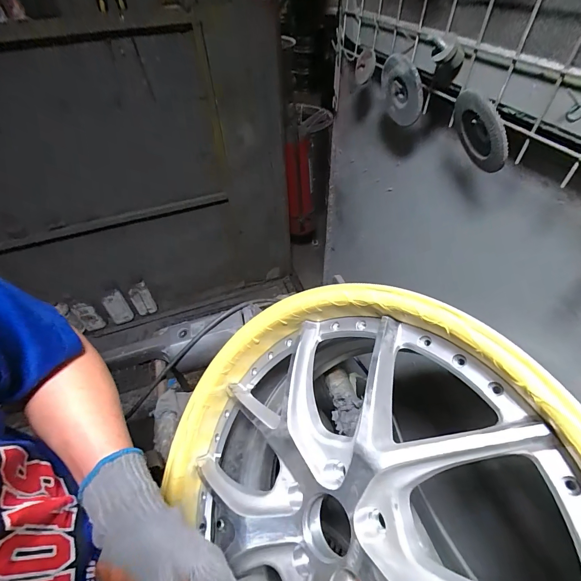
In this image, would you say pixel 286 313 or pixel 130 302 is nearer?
pixel 286 313

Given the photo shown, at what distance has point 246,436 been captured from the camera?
55.2 centimetres

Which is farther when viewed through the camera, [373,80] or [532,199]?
[373,80]

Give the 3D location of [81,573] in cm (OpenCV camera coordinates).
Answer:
(-16.7, 22.7, 25.5)

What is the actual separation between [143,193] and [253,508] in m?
1.155

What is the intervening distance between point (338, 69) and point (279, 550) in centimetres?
77.7

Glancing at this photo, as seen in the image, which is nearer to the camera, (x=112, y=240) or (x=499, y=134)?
(x=499, y=134)

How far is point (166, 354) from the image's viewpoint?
24.25 inches

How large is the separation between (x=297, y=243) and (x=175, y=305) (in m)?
0.777

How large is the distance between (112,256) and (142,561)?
1.720 m

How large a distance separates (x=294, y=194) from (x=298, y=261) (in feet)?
1.560

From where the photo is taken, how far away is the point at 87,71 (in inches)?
34.08

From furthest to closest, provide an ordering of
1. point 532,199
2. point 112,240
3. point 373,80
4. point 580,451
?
point 112,240, point 373,80, point 532,199, point 580,451

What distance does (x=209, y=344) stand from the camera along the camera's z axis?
2.028 feet

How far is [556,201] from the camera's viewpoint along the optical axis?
0.373m

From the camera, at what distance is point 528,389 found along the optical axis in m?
0.247

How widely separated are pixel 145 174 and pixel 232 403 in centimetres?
98.3

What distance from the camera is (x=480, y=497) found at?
0.724 m

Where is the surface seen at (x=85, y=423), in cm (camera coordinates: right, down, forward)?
(-19.1, 12.4, 29.8)

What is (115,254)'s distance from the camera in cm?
167.3

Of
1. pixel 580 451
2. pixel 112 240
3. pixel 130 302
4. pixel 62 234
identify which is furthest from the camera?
pixel 112 240

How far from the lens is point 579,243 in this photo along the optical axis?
36.6 cm

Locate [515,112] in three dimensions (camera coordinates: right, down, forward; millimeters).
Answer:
(246, -195, 348)
